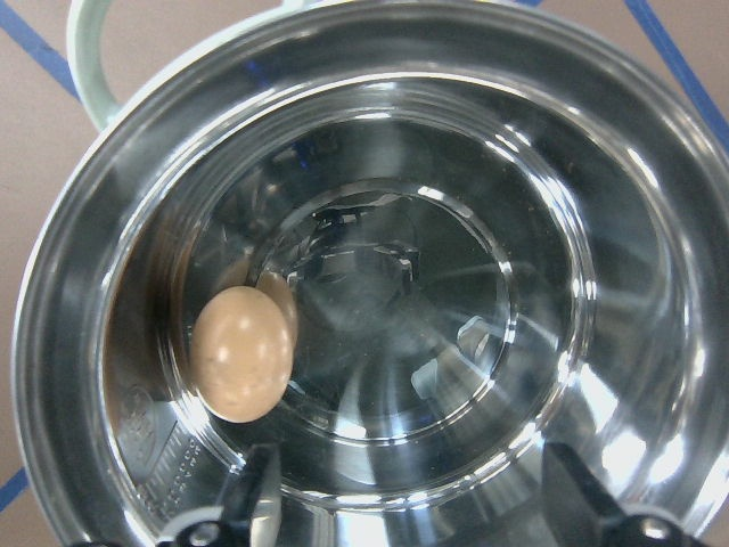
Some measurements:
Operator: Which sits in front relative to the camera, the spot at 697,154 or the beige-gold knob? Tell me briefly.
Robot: This photo doesn't show any beige-gold knob.
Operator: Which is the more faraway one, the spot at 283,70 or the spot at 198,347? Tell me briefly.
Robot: The spot at 198,347 is more distant.
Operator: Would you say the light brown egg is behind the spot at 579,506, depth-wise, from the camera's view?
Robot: yes
